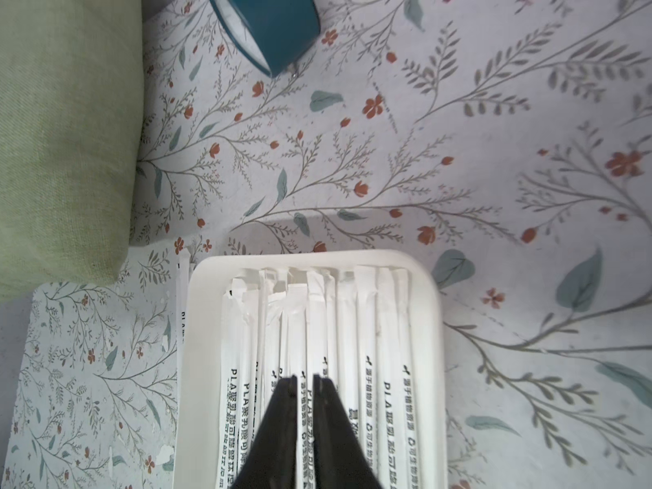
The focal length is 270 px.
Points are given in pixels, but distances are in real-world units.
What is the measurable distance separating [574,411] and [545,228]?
0.283 feet

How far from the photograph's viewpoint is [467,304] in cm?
17.1

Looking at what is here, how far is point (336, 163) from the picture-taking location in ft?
0.723

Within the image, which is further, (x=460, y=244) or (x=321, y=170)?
(x=321, y=170)

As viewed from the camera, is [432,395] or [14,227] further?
[14,227]

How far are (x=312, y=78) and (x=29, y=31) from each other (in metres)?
0.276

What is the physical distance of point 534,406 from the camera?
0.505 ft

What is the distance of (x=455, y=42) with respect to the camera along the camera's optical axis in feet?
0.634

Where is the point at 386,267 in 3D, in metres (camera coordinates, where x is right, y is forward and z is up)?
(0.039, 0.186, -0.014)

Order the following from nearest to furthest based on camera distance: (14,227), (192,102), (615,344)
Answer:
(615,344) → (14,227) → (192,102)

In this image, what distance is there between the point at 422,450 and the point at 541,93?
0.209 m

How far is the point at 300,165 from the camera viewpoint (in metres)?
0.235

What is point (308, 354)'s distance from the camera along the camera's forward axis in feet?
0.675

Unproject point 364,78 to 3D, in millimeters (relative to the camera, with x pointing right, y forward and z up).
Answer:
(29, 219, 124)

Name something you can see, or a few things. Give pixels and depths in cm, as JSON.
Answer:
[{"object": "teal clock", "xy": [271, 29], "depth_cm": 19.8}]

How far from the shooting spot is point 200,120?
0.990ft

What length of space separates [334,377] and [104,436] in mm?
321

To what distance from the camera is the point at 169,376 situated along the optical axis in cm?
27.4
